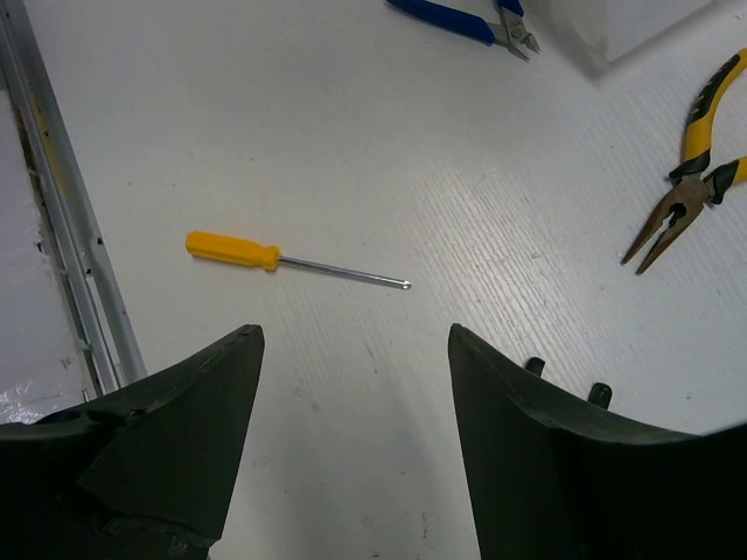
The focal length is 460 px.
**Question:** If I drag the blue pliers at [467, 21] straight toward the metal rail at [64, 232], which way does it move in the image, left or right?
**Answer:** left

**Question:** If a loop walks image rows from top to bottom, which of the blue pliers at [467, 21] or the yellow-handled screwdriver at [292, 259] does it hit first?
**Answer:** the blue pliers

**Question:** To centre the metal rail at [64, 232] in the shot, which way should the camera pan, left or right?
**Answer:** left

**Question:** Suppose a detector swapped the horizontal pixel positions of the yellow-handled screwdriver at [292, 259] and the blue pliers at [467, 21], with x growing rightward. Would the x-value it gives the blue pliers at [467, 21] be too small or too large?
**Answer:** too small

